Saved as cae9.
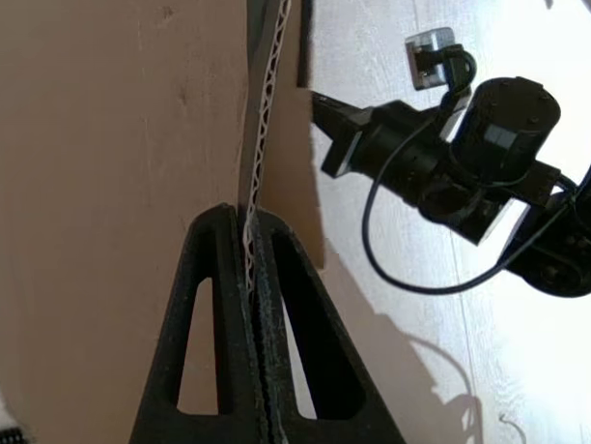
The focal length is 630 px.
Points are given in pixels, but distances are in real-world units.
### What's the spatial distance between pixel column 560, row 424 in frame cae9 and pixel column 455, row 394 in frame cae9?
0.265 m

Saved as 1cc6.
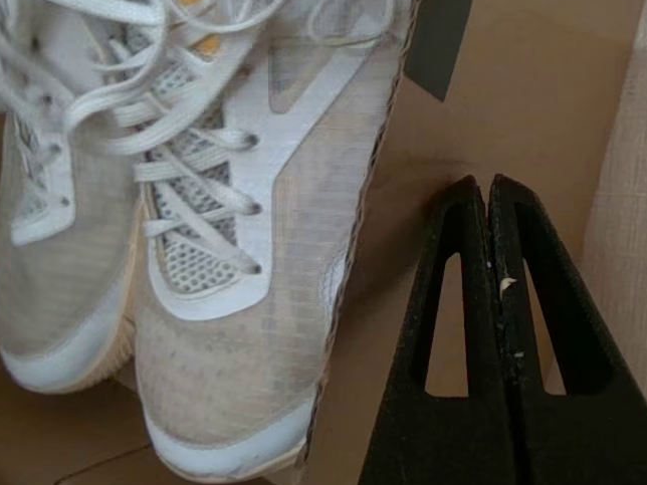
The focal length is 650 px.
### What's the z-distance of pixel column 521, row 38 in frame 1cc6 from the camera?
0.149 m

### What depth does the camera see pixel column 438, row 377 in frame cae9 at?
0.921 m

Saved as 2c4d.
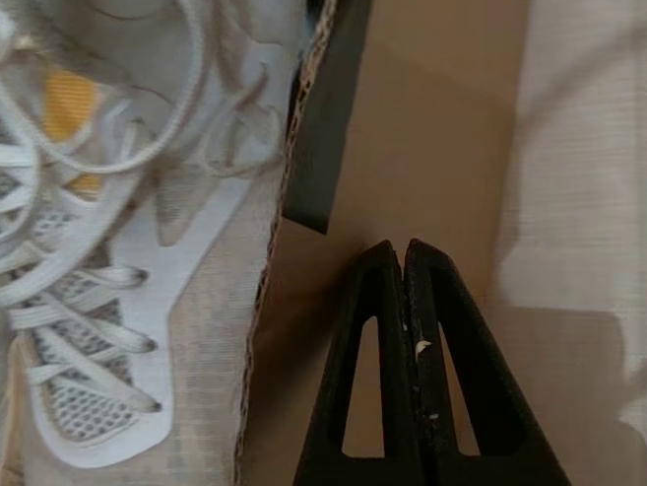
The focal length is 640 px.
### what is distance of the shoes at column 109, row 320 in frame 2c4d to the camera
0.133 m

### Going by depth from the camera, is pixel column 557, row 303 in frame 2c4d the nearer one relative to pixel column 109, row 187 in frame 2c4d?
no

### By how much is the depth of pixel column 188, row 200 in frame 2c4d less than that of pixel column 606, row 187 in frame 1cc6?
0.085 m

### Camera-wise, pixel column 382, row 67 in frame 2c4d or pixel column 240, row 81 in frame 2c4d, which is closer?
pixel column 240, row 81 in frame 2c4d

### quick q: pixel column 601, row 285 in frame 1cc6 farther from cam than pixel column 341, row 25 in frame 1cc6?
yes

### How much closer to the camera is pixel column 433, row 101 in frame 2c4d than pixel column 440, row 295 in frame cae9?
0.756 m

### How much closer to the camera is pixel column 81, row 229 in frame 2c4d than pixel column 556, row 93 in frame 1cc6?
0.044 m

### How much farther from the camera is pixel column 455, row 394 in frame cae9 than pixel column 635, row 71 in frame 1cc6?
0.745 m

